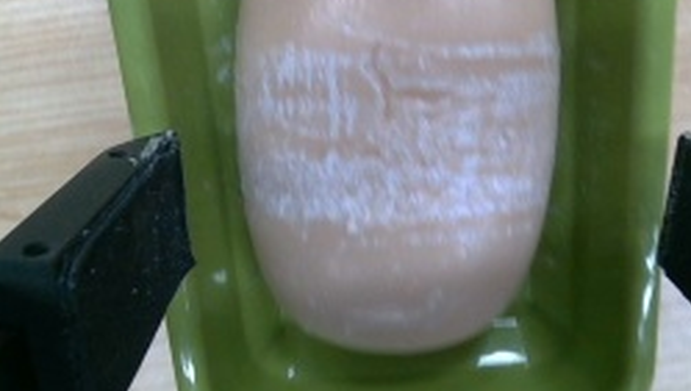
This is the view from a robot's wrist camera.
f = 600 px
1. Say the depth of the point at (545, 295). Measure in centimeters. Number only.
13.1
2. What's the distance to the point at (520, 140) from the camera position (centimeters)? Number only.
10.2
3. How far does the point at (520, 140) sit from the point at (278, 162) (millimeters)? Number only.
42
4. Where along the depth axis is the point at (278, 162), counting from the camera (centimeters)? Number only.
10.5
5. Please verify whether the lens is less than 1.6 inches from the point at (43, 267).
no
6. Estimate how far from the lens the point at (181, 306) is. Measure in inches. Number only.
4.3
